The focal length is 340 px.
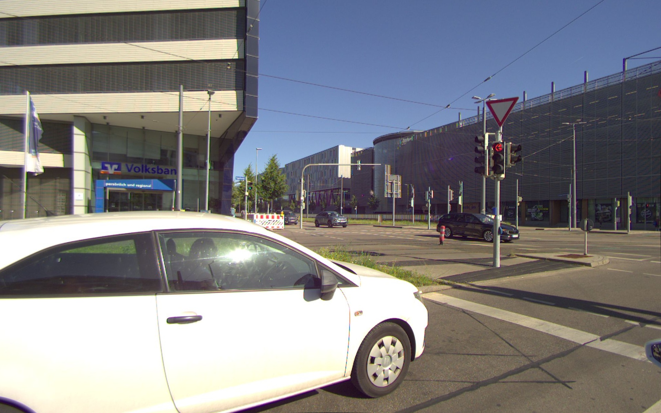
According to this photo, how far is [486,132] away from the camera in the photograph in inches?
361

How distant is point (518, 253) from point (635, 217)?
185 feet

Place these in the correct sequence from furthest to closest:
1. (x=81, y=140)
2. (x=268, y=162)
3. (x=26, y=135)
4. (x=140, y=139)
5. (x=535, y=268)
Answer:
(x=268, y=162), (x=140, y=139), (x=81, y=140), (x=26, y=135), (x=535, y=268)

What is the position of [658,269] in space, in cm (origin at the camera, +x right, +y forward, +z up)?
(825, 860, -149)

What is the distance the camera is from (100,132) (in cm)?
2940

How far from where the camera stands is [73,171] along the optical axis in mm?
26786

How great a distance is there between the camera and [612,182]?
53427 millimetres

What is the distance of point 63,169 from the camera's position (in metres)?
28.8

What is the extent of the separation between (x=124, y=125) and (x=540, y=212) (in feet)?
220

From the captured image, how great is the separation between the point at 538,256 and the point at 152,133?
3204 centimetres

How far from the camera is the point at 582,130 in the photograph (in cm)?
5773

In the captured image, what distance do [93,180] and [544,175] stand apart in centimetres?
6852

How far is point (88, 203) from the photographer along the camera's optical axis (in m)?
28.7

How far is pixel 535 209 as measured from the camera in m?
64.5

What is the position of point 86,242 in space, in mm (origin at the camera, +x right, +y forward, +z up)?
(-1398, 1924, -185)

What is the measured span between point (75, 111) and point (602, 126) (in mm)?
71478

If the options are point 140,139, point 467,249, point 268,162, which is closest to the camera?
point 467,249

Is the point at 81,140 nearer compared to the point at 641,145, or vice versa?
the point at 81,140

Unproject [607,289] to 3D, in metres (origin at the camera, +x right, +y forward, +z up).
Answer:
(5.21, 6.43, -1.47)

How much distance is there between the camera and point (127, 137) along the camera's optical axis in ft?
99.7

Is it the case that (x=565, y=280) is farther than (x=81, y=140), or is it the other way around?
(x=81, y=140)

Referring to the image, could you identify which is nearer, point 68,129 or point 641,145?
point 68,129

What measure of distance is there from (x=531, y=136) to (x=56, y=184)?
72099mm
